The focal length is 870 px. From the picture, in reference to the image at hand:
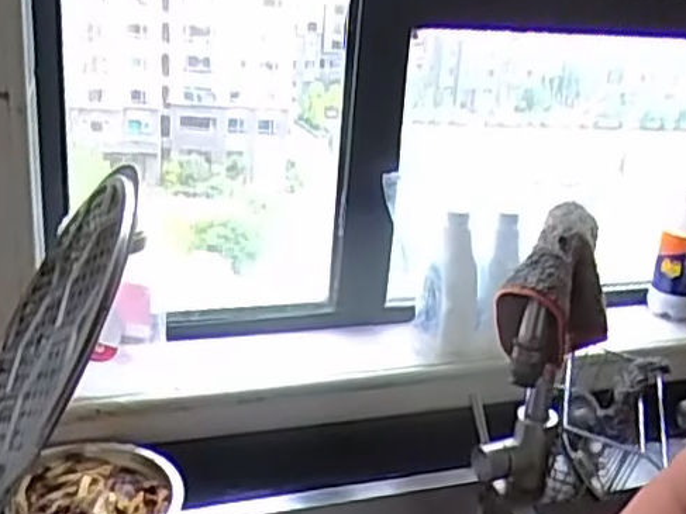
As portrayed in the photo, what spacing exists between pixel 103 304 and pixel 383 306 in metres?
0.587

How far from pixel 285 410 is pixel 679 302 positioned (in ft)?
1.815

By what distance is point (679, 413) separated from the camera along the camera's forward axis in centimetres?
100.7

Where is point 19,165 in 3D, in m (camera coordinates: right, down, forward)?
(-0.282, -0.080, 0.787)

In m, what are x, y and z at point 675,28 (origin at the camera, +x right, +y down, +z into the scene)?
(0.397, -0.273, 1.019)

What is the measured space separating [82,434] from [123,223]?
370 mm

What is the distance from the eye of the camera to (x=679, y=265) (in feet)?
3.647

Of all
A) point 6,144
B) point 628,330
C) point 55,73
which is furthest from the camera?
point 628,330

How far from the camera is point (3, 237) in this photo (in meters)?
0.792

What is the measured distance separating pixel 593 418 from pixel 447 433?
0.173m

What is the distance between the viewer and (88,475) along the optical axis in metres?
0.862

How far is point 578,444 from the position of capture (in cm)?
93.4

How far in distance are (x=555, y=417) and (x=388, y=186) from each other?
1.027 feet

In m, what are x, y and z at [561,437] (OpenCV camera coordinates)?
(0.232, 0.192, 0.915)

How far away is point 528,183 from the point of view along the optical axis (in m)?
1.145

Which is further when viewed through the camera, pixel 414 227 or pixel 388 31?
pixel 414 227

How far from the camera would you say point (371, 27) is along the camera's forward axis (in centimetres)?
87.3

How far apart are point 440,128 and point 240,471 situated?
446 mm

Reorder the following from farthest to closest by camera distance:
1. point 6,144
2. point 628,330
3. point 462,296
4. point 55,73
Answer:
point 628,330, point 462,296, point 55,73, point 6,144

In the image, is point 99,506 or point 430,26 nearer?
point 99,506

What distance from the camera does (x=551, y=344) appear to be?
2.263 ft

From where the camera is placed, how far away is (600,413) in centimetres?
96.6

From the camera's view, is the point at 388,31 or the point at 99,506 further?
the point at 388,31
